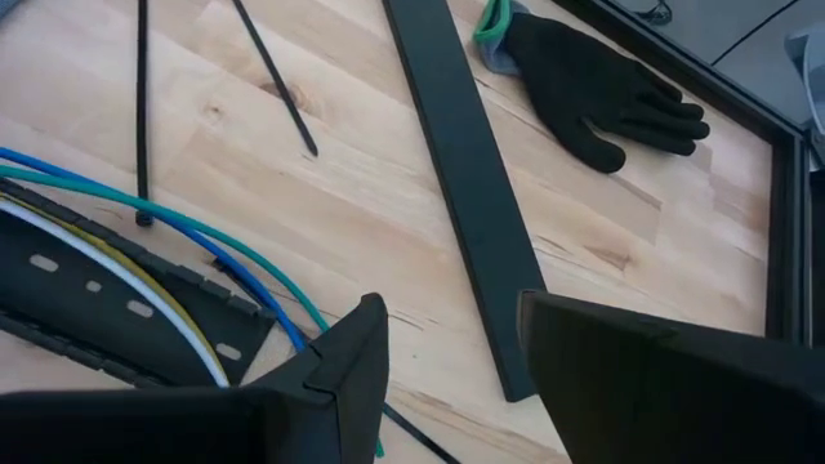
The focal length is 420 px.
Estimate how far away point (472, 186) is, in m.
0.292
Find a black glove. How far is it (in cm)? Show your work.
Location: (591, 85)
Endpoints: (504, 41), (673, 153)
Size in pixels = sqrt((673 - 504)^2 + (153 - 41)^2) = 203 px
True size ≈ 17.8 cm
Depth = focal length * true size / size in pixels = 420 * 17.8 / 203 = 36.8 cm
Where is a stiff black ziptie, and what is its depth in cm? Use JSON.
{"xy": [281, 84], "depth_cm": 27.6}
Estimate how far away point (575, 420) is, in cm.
8.1
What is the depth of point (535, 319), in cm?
9.4
